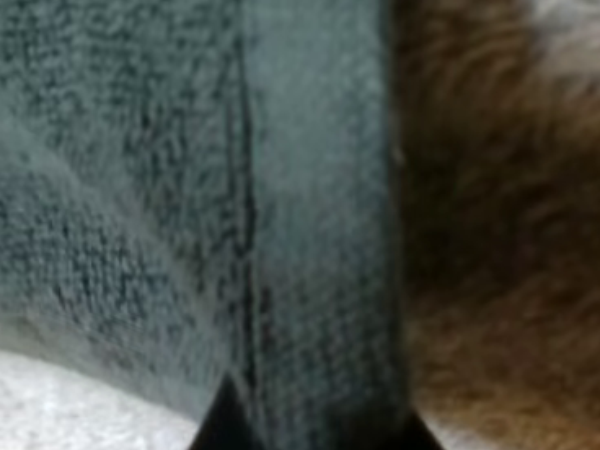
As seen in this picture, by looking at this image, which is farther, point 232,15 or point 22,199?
point 22,199

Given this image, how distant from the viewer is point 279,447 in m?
0.097

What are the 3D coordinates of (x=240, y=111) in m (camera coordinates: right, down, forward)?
(-0.006, -0.012, 0.106)

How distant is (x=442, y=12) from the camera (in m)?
0.095

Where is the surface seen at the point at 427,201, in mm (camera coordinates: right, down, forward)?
(14, -3, 108)

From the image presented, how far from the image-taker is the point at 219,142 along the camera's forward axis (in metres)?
0.110

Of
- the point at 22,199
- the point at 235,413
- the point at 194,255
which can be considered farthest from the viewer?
the point at 22,199

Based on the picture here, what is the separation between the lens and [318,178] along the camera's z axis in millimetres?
101

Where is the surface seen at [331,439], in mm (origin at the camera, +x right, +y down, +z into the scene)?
(3, 21, 97)

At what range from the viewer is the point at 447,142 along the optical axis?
0.102 metres

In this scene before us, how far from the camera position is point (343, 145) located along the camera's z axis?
99 mm

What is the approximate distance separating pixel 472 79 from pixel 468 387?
0.042m

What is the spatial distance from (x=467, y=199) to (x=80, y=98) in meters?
0.053

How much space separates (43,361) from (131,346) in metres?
0.036

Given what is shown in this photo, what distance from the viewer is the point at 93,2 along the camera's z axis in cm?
11.6

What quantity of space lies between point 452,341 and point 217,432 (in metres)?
0.037

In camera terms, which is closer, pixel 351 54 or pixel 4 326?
pixel 351 54

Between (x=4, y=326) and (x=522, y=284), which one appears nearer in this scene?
(x=522, y=284)

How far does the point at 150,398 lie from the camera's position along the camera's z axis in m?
0.170

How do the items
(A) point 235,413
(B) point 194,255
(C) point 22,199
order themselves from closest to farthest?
1. (A) point 235,413
2. (B) point 194,255
3. (C) point 22,199

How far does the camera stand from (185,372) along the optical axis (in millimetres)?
152

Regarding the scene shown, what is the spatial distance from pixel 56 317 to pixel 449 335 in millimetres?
77

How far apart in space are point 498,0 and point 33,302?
4.13 inches
